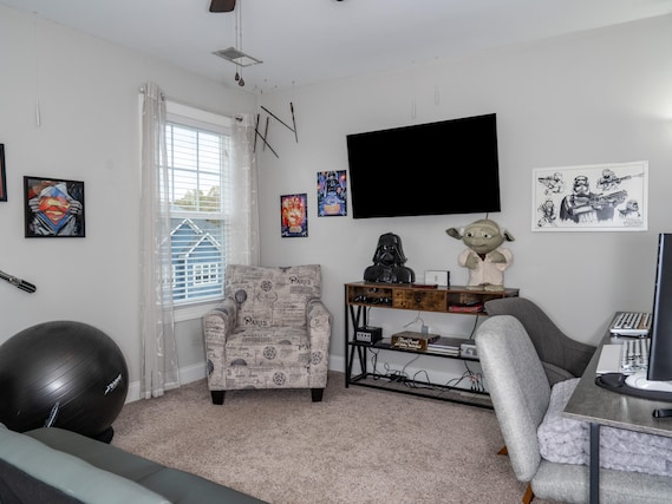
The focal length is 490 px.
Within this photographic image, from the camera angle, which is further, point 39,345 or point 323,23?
point 323,23

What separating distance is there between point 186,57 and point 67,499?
355 cm

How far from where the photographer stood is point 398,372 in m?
4.06

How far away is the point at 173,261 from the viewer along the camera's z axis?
13.0ft

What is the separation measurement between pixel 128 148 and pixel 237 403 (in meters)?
2.02

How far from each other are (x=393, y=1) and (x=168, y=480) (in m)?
2.67

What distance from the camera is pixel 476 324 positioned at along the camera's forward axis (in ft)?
12.1

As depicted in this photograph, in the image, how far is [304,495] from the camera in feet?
7.38

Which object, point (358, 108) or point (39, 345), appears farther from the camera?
point (358, 108)

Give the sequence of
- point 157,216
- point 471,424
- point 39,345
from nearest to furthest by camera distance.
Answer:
point 39,345, point 471,424, point 157,216

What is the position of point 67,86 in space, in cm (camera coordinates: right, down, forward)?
(-177, -109, 324)

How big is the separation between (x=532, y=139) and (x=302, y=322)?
2227 millimetres

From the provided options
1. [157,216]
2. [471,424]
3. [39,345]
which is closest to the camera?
[39,345]

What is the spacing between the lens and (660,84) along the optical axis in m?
3.02

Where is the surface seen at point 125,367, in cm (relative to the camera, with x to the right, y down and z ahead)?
(-119, 66, 277)

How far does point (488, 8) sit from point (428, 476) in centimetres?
266

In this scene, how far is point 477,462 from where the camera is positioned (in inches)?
101

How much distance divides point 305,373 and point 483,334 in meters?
2.04

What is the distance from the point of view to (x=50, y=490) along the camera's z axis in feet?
2.82

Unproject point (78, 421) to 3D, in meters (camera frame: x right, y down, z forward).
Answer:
(-1.25, 0.82, 2.37)

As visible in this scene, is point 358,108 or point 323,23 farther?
point 358,108

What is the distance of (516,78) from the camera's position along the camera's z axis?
137 inches

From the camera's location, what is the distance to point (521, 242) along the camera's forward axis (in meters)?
3.49
